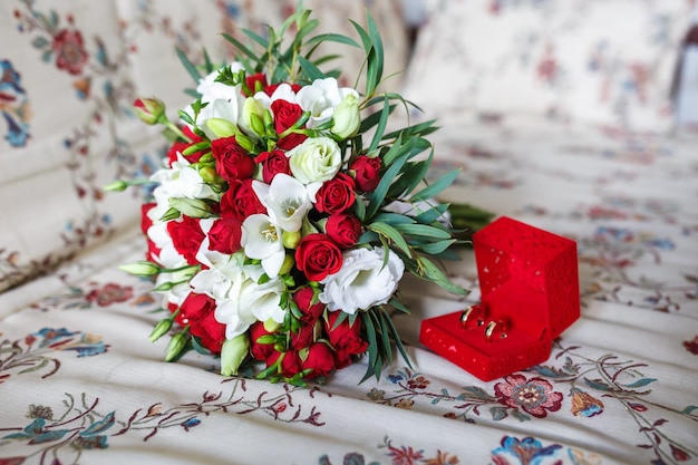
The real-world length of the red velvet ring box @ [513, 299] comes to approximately 4.3 in.
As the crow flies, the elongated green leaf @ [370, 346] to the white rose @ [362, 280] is 1.8 in.
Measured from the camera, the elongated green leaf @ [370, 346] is 21.7 in away.
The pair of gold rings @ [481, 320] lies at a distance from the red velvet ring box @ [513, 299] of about 1.1 in.
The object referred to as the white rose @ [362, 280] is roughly 2.2 in long.
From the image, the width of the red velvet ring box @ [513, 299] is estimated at 2.7 in.
